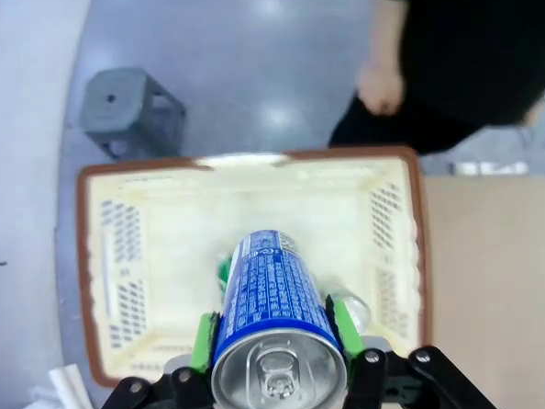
Camera-wise, the grey stool seen at (127,113) or the open basket seen at (109,255), which is closer?
For the grey stool seen at (127,113) versus the open basket seen at (109,255), closer to the camera is the open basket.
Is the surface at (456,282) more distant from the camera than 250 millimetres? (yes/no)
Yes.
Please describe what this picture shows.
A gripper with green fingertips holds a blue and silver can above a cream basket with a brown rim, while a person in dark clothing and a grey stool are visible beyond it.
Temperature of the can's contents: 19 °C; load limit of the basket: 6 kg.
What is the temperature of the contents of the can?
The contents of the can are at 19 °C.
what is distance of the surface at (275,388) to the camera
The distance from the camera to the surface at (275,388) comes out to 98 millimetres.
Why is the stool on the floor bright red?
The stool is grey, not red.
